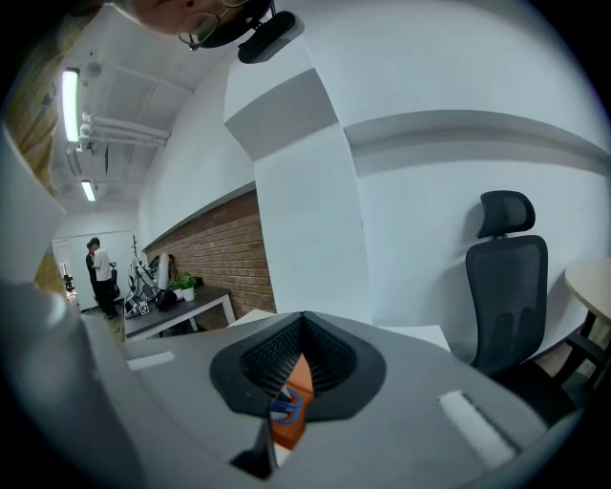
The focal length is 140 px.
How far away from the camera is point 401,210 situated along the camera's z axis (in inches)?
20.96

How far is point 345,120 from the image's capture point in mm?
426

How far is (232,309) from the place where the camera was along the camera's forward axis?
110.9 centimetres

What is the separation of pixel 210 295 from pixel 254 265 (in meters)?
0.517

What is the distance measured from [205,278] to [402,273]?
5.264 feet

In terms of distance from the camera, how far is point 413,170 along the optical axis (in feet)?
1.592

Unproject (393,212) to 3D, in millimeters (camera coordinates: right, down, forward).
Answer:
(360, -118, 547)

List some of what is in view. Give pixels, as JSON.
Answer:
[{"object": "orange container", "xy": [296, 377]}, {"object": "scissors", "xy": [284, 408]}]

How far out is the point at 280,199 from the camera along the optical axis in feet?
1.814

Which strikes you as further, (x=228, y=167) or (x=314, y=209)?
(x=228, y=167)

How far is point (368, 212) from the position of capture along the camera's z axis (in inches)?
23.25

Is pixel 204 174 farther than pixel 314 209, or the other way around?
pixel 204 174

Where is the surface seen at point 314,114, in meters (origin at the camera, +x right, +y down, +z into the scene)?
(0.024, -0.440, 0.407)

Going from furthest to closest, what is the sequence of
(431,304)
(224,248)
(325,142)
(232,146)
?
(224,248) → (232,146) → (431,304) → (325,142)

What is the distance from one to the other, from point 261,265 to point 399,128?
3.331ft

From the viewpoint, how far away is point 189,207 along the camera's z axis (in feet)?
3.261

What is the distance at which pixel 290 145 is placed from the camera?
504mm

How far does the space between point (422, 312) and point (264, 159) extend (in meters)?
0.993
